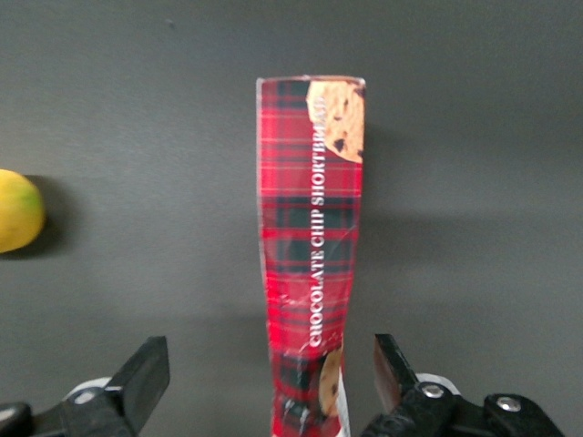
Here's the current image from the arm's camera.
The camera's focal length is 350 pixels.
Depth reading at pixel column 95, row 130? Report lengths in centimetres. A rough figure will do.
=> The distance between the lens and pixel column 95, row 130 is 24 centimetres.
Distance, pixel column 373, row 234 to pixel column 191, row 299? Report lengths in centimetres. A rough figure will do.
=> The estimated distance from pixel column 191, row 299 to pixel column 373, row 234 is 14 centimetres.
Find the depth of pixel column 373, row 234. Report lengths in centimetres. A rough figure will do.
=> From the viewpoint of this photo, pixel column 373, row 234 is 26 centimetres away.
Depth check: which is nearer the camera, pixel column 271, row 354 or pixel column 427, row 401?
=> Depth-wise, of pixel column 271, row 354 and pixel column 427, row 401, the nearer is pixel column 427, row 401.
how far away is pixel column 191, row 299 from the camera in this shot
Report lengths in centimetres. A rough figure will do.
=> Pixel column 191, row 299 lies at roughly 26 centimetres from the camera.
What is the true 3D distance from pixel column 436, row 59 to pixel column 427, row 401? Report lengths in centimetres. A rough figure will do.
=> Taking depth into account, pixel column 436, row 59 and pixel column 427, row 401 are 23 centimetres apart.
